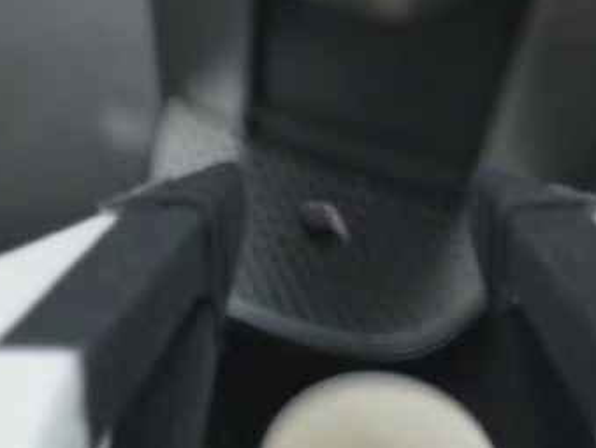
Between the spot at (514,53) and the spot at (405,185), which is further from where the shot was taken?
the spot at (405,185)
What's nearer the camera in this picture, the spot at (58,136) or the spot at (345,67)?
the spot at (345,67)
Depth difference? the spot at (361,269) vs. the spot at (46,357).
0.42 metres
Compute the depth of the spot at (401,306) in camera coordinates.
0.48 metres
